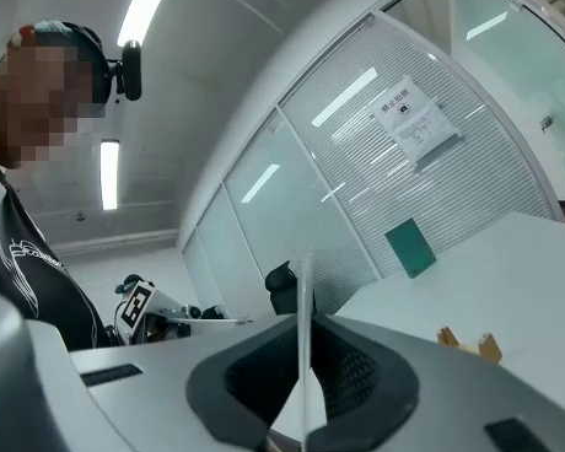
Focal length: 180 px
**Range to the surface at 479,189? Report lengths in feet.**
around 2.1 ft

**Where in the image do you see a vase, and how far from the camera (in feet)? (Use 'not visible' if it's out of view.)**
not visible

